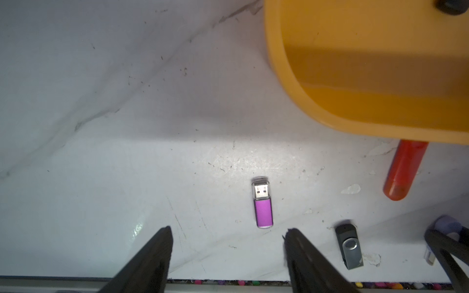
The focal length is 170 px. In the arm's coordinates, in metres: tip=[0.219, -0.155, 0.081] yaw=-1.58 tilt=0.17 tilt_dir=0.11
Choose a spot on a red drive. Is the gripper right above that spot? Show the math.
Red drive: pixel (403, 170)
Going straight down, the gripper lands at: (232, 177)
Error right in the image: about 0.150 m
Error up in the image: about 0.013 m
Image right, in the arm's axes = (cos(yaw), sin(yaw)) = (cos(-1.58), sin(-1.58)) = (-0.009, -1.000)
Image up, in the arm's axes = (-sin(yaw), cos(yaw)) = (1.000, -0.009)
Move = error right * image right + error up * image up = 0.150 * (-0.009, -1.000) + 0.013 * (1.000, -0.009) = (0.012, -0.150) m
New position = tip + move = (0.219, -0.155) + (0.012, -0.150) = (0.231, -0.305) m
Distance to move = sqrt(0.012^2 + (-0.150)^2) = 0.150 m
Lined up (within 0.02 m)? 0.150 >= 0.02, so no
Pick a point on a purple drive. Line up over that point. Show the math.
Purple drive: pixel (263, 207)
Going straight down, the gripper lands at: (232, 177)
Error right in the image: about 0.030 m
Error up in the image: about -0.027 m
Image right, in the arm's axes = (cos(yaw), sin(yaw)) = (cos(-1.58), sin(-1.58)) = (-0.009, -1.000)
Image up, in the arm's axes = (-sin(yaw), cos(yaw)) = (1.000, -0.009)
Move = error right * image right + error up * image up = 0.030 * (-0.009, -1.000) + (-0.027) * (1.000, -0.009) = (-0.027, -0.030) m
New position = tip + move = (0.219, -0.155) + (-0.027, -0.030) = (0.192, -0.185) m
Distance to move = sqrt((-0.027)^2 + (-0.030)^2) = 0.040 m
Lined up to begin with (within 0.02 m)? 0.040 >= 0.02, so no
